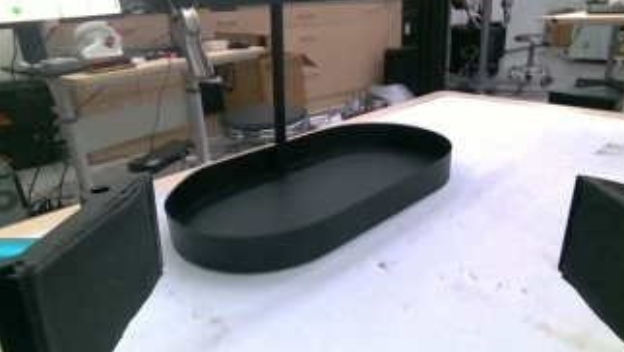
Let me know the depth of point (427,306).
About 0.251 m
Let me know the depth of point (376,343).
About 0.226 m
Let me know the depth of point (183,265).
About 0.302 m
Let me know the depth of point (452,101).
About 0.739 m
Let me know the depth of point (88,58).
About 1.543 m
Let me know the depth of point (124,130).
About 2.035 m
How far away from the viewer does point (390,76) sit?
About 3.400 m
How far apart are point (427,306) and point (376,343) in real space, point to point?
About 0.044 m
